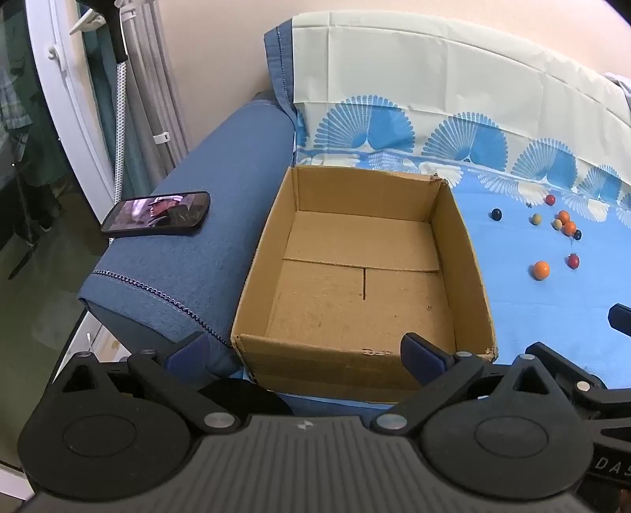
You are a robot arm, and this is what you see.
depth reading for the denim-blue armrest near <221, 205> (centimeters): 40.4
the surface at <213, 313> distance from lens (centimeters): 33.4
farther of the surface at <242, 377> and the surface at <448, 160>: surface at <448, 160>
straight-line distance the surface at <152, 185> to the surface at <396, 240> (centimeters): 76.6
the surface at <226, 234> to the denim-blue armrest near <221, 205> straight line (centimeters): 4.9
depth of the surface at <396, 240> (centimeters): 50.7
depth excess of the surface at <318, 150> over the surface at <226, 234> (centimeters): 37.3
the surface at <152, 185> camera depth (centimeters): 83.1
